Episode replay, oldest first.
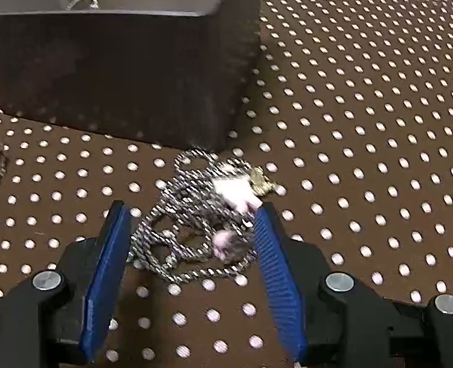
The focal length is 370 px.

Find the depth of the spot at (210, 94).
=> approx. 0.139 m
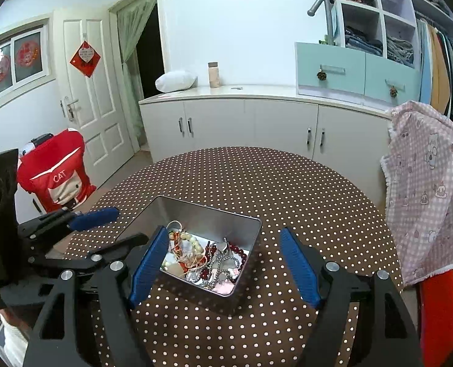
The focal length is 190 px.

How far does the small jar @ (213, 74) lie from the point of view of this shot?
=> approx. 1.174 m
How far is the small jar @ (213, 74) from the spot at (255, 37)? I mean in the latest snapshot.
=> approx. 0.420 m
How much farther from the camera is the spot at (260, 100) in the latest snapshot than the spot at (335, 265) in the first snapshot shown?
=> 0.728 m
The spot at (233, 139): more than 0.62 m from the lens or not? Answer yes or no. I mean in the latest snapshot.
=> yes
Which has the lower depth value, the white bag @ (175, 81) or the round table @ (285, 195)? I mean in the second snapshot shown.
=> the round table
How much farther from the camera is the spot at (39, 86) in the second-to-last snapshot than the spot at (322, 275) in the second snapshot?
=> 0.090 m
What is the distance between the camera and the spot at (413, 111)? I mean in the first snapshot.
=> approx. 0.174 m
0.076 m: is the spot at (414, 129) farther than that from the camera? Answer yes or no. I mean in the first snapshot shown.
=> yes
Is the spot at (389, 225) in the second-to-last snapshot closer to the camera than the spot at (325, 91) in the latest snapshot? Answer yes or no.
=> yes
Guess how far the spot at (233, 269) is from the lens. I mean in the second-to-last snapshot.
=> approx. 0.131 m
